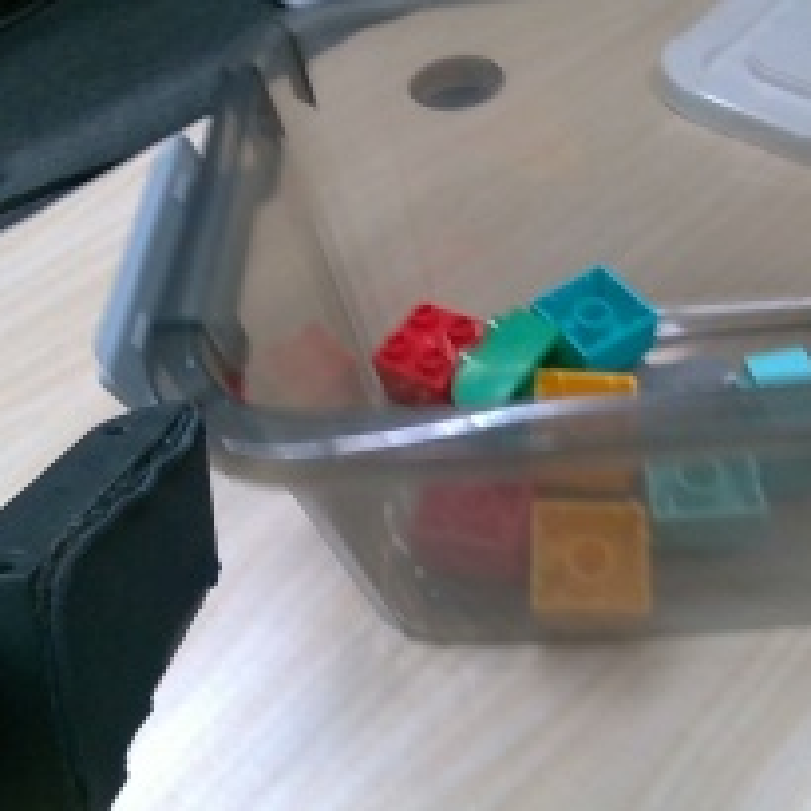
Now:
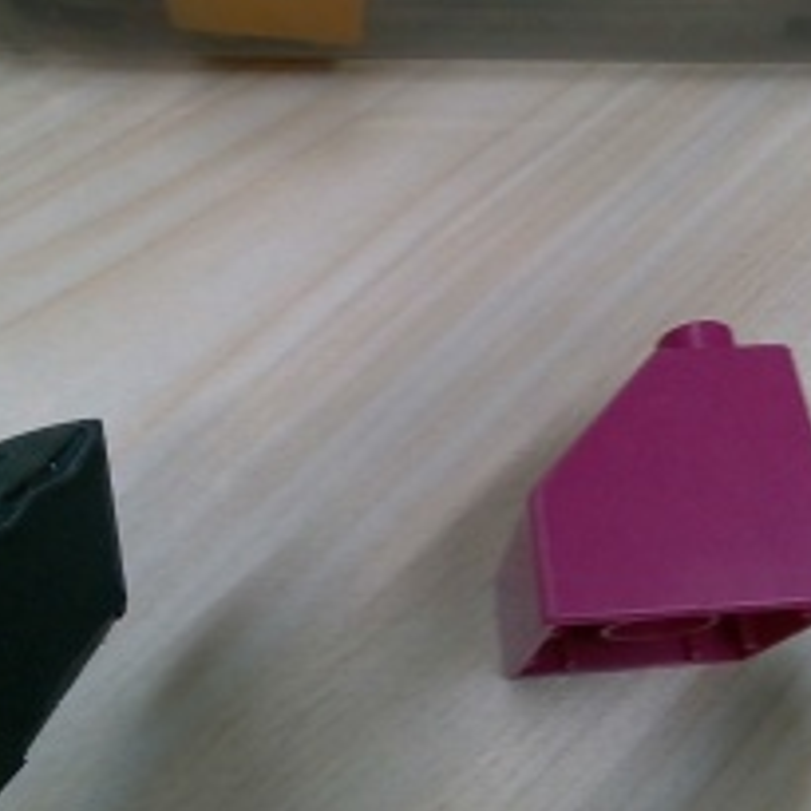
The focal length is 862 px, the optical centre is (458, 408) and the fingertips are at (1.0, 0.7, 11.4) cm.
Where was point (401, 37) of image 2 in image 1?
[667, 623]
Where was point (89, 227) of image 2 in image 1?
[500, 763]
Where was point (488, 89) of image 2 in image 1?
[720, 639]
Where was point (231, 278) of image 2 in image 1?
[588, 797]
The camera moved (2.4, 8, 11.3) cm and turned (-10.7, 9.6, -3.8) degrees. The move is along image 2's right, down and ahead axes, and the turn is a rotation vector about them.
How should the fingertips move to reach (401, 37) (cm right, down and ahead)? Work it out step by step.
Match in image 1: (667, 623)
Lens distortion: small
With the camera's turn undone = (667, 623) rotated by (10.7, -9.6, 3.8) degrees = (506, 462)
Disparity in y = 462 - 37 = 425 px
Pixels from centre = 462 - 408 = 54 px
Depth = (focal length · move down - pixels from centre · move ahead) / disparity = (862 · 8 - 54 · 11.3) / 425 = (6896 - 610.2) / 425 = 6285.8 / 425 = 14.8 cm
Right of the camera = (x - centre x) · depth / focal length = (401 - 458) · 14.8 / 862 = -1.0 cm
Down from the camera = (y - centre y) · depth / focal length = (37 - 408) · 14.8 / 862 = -6.4 cm
From the fingertips = (right, down, depth) - fingertips = (-1.0, -6.4, 14.8) - (1.0, 0.7, 11.4) = (-2.0, -7.1, 3.4) cm
Between the fingers? no
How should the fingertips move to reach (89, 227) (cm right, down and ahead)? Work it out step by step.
Match in image 1: (500, 763)
Lens distortion: small
With the camera's turn undone = (500, 763) rotated by (10.7, -9.6, 3.8) degrees = (339, 585)
Disparity in y = 585 - 227 = 358 px
Pixels from centre = 585 - 408 = 177 px
Depth = (focal length · move down - pixels from centre · move ahead) / disparity = (862 · 8 - 177 · 11.3) / 358 = (6896 - 2000.1) / 358 = 4895.9 / 358 = 13.7 cm
Right of the camera = (x - centre x) · depth / focal length = (89 - 458) · 13.7 / 862 = -5.9 cm
Down from the camera = (y - centre y) · depth / focal length = (227 - 408) · 13.7 / 862 = -2.9 cm
From the fingertips = (right, down, depth) - fingertips = (-5.9, -2.9, 13.7) - (1.0, 0.7, 11.4) = (-6.9, -3.6, 2.3) cm
Between the fingers? no
